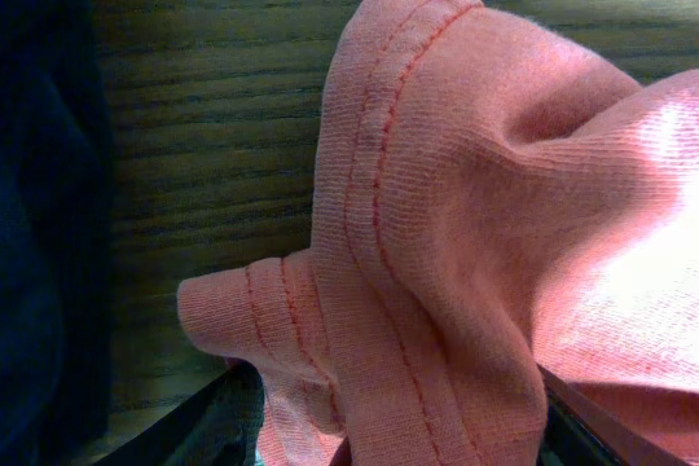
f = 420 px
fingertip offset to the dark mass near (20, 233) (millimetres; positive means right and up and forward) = (-50, 47, -19)
